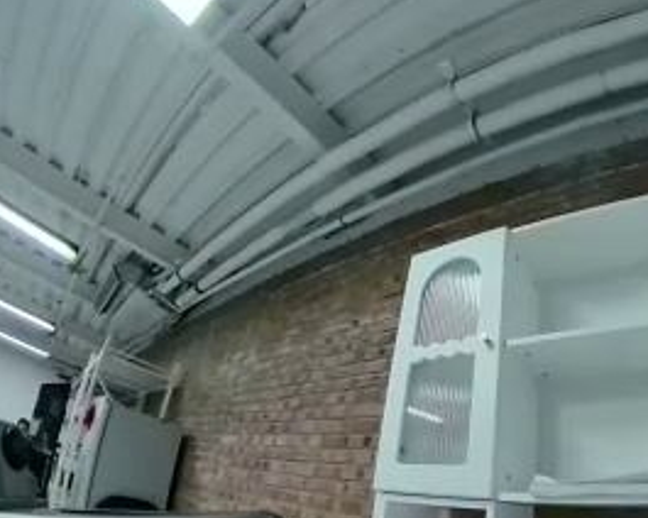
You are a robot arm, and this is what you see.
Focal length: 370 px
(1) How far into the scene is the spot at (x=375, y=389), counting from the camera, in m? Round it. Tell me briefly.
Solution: Somewhere near 1.3 metres.
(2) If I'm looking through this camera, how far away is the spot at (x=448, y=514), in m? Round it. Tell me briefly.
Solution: The depth is 0.8 metres.
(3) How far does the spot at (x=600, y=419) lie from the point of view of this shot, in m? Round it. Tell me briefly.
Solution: It's roughly 0.6 metres from the lens.
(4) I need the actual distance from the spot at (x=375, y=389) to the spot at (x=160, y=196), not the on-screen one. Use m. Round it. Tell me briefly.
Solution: About 2.3 metres, straight-line.
